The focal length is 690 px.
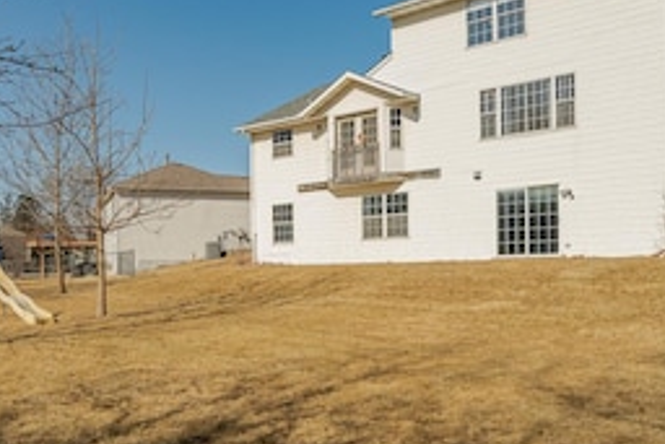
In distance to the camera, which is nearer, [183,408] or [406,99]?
[183,408]

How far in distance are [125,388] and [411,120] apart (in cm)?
1694

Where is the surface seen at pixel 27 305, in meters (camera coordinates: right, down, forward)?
(-7.46, 2.02, 15.92)

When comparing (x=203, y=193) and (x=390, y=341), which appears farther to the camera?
(x=203, y=193)

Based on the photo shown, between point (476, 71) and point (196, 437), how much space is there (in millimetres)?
17884

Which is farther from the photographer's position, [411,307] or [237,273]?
[237,273]

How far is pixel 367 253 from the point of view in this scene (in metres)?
23.9

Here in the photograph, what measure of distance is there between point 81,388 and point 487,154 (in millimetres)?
15896

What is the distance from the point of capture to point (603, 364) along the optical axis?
8854mm

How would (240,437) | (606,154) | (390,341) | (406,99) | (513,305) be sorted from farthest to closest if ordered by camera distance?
(406,99)
(606,154)
(513,305)
(390,341)
(240,437)

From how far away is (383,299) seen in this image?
16.2 m

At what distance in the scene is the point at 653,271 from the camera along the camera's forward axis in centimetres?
1515

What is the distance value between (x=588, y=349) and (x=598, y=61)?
11.7 m

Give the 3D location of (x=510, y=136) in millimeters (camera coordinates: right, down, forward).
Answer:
(5045, -2494, 20644)

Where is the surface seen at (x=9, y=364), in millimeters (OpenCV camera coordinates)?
(-4524, 1987, 9087)

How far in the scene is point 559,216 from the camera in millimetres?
19711

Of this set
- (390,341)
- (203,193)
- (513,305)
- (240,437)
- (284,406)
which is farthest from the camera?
(203,193)

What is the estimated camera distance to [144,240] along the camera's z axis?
4247 cm

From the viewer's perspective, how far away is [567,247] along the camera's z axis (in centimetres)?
1953

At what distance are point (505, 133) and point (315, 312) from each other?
926 centimetres

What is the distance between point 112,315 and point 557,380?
37.7ft

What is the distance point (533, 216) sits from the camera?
20201mm

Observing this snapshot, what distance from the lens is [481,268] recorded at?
18.5 metres
